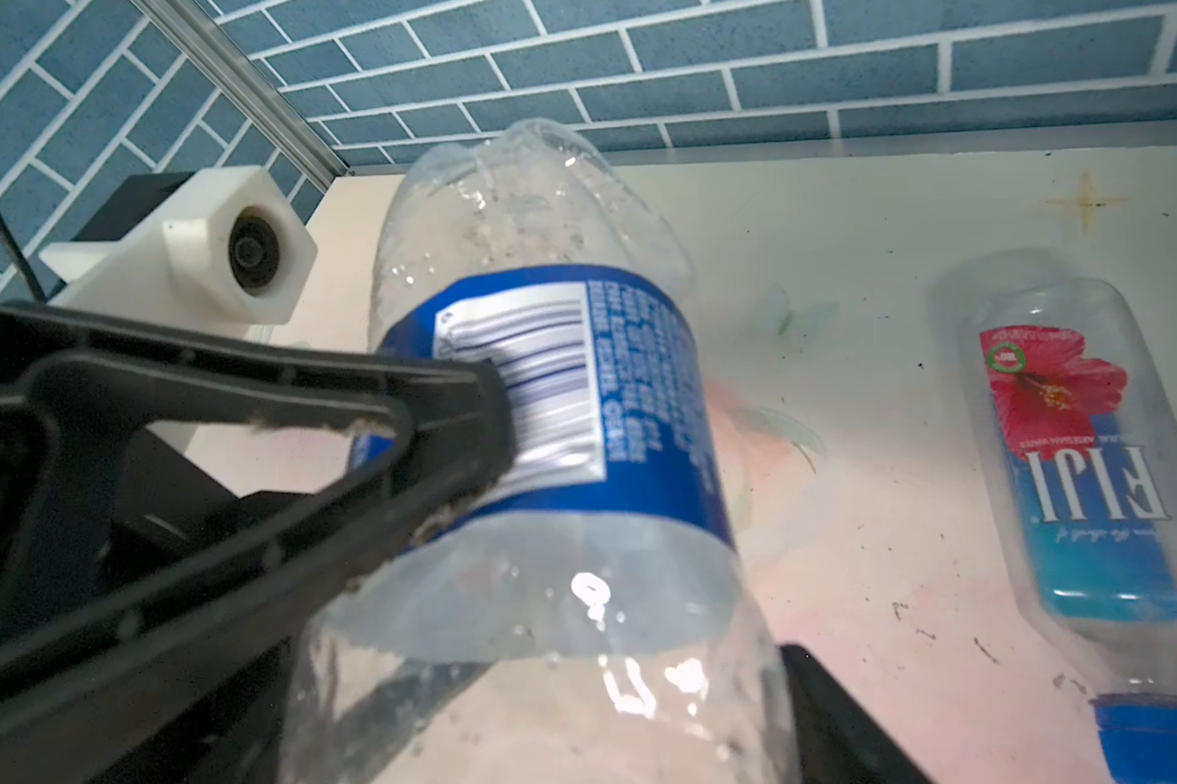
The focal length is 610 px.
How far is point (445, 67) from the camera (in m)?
0.532
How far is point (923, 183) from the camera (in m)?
0.356
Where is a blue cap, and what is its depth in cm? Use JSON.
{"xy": [1164, 741], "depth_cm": 18.2}
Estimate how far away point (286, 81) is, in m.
0.649
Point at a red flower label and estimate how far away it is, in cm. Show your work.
Position in the image: (1055, 388)
Endpoints: (1046, 327), (1073, 447)
Apparent size = √((1073 − 1046)² + (447 − 327)²) = 123 px
True size ≈ 4.6 cm
Depth = focal length × true size / apparent size = 610 × 4.6 / 123 = 22.8 cm
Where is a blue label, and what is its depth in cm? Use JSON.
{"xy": [588, 343], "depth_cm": 8.9}
